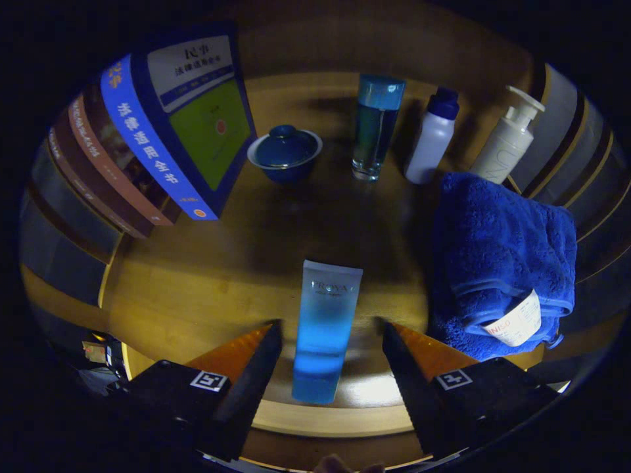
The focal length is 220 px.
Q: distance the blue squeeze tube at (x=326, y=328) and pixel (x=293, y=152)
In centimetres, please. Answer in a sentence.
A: The distance of the blue squeeze tube at (x=326, y=328) from pixel (x=293, y=152) is about 18.0 centimetres.
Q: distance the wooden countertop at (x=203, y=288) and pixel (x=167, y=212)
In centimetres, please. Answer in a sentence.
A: The distance of the wooden countertop at (x=203, y=288) from pixel (x=167, y=212) is about 11.3 centimetres.
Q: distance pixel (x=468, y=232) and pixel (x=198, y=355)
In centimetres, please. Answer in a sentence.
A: The distance of pixel (x=468, y=232) from pixel (x=198, y=355) is about 24.6 centimetres.
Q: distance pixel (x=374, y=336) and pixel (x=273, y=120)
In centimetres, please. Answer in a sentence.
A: The distance of pixel (x=374, y=336) from pixel (x=273, y=120) is about 30.9 centimetres.
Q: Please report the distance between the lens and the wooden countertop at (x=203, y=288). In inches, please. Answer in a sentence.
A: Relative to the camera, the wooden countertop at (x=203, y=288) sits at a depth of 7.1 inches.
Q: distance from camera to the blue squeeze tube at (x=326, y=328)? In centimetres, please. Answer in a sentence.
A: The camera is separated from the blue squeeze tube at (x=326, y=328) by 13.8 centimetres.
